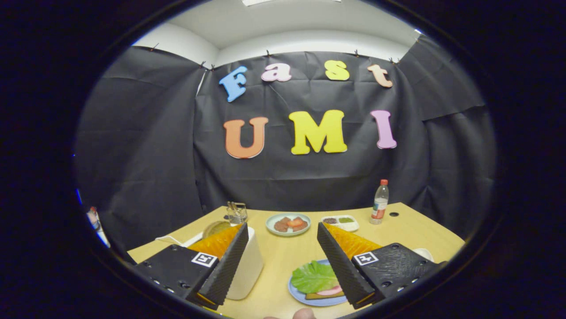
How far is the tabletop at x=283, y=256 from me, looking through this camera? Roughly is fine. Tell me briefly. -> I'd say 15 inches.
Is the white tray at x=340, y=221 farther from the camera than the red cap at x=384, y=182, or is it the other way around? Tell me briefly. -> The white tray is the farther one.
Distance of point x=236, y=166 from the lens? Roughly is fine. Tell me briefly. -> I'd estimate 36 inches.
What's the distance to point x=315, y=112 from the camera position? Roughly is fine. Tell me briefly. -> 35 inches from the camera.
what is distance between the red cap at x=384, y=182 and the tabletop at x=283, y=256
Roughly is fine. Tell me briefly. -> About 20 inches.
